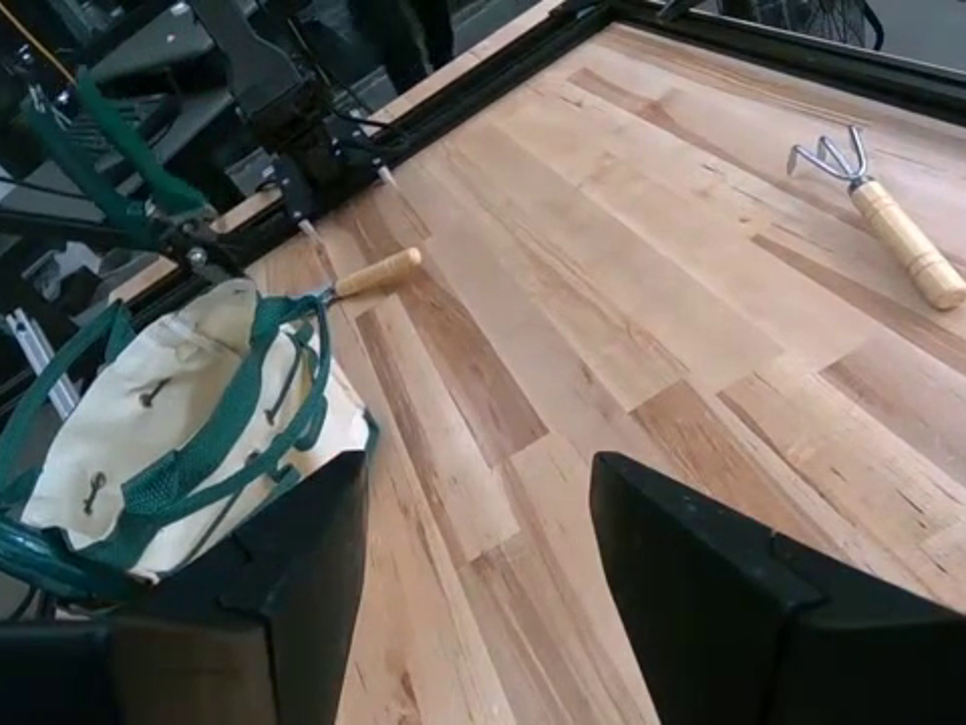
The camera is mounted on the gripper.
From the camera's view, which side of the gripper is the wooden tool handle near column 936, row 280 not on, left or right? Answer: left
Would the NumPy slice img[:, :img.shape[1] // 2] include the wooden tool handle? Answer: no
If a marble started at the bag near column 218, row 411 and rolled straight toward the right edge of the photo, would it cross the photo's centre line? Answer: yes
